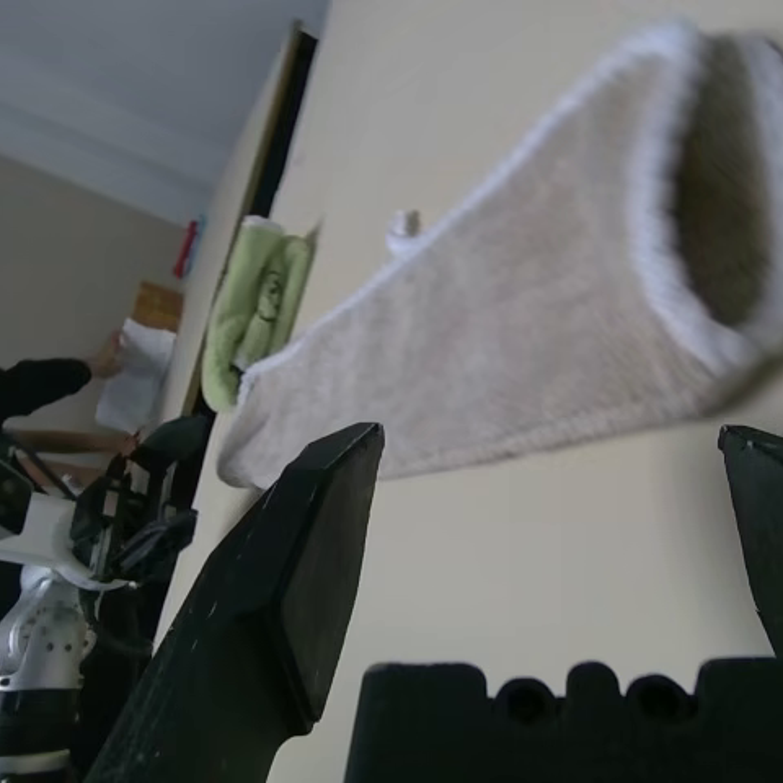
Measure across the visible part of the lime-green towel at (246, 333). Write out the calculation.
Physical span ≈ 17.7 cm
Opposite edges: (222, 410), (282, 227)
Span in pixels = sqrt((282 - 222)^2 + (410 - 227)^2) = 193 px
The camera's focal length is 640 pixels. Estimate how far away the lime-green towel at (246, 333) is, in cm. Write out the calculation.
Depth = focal length * physical span / span in pixels = 640 * 17.7 / 193 = 58.7 cm
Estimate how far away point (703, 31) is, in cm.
19.3
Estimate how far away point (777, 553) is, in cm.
9.7
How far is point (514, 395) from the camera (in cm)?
23.2
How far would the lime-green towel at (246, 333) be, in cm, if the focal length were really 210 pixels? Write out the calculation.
Depth = focal length * physical span / span in pixels = 210 * 17.7 / 193 = 19.3 cm
